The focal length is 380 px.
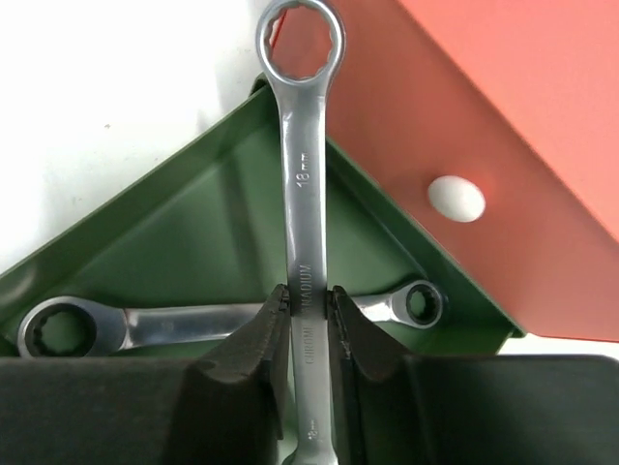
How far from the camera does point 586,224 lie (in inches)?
4.80

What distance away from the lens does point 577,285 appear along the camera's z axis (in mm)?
144

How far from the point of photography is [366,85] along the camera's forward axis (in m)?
0.135

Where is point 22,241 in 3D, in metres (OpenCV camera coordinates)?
(-0.143, 0.003, 0.184)

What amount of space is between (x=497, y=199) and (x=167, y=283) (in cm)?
16.3

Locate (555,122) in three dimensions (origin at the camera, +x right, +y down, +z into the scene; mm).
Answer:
(79, -37, 124)

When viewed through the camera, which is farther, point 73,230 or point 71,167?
point 71,167

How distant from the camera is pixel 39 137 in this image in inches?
7.73

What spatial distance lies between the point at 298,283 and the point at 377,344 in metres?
0.045

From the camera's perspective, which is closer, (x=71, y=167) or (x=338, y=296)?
(x=338, y=296)

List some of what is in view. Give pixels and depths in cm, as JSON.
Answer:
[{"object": "pulled-out green drawer", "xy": [192, 232], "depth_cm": 21.1}, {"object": "silver wrench", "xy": [303, 194], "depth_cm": 12.2}]

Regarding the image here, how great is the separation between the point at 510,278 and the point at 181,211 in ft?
0.557

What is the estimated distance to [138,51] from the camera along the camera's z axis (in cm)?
22.5

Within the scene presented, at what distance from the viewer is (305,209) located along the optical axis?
0.124 m

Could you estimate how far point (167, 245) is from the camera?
0.205 m

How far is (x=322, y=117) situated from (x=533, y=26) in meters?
0.082

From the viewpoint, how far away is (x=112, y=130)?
0.211 meters

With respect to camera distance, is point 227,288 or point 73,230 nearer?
point 73,230
